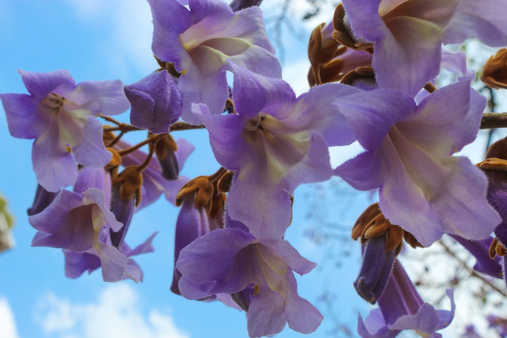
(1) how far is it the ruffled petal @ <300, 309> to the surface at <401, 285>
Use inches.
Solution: Somewhere around 2.9 inches.
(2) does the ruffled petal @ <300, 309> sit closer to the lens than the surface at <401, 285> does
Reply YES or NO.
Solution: YES
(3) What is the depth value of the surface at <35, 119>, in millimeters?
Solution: Depth: 225 millimeters.
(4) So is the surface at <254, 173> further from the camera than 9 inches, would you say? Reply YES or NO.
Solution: NO
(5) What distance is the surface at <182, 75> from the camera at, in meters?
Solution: 0.182 meters.
